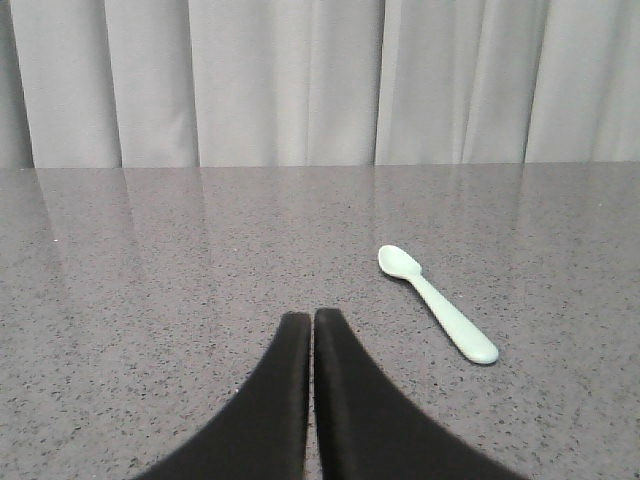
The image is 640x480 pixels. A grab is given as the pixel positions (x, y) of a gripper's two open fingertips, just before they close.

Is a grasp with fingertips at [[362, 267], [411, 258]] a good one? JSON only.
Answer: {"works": false, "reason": "off_balance"}

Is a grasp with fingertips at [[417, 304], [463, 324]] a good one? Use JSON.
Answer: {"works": false, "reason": "finger_hits_object"}

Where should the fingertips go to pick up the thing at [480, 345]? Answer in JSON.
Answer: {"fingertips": [[405, 303], [447, 296]]}

